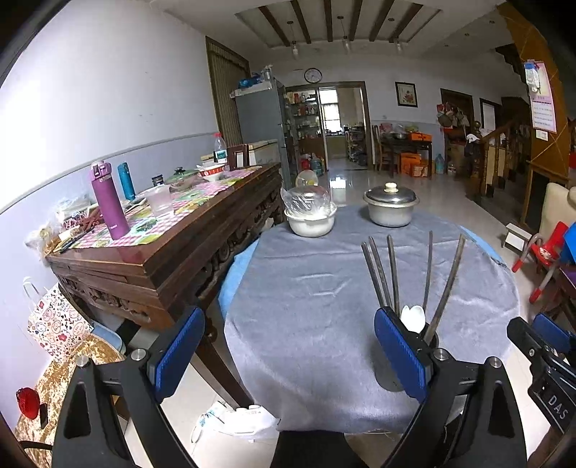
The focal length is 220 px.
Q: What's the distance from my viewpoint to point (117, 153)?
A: 1.039 metres
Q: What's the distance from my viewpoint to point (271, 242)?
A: 0.742 metres
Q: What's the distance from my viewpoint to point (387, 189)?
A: 0.721 metres
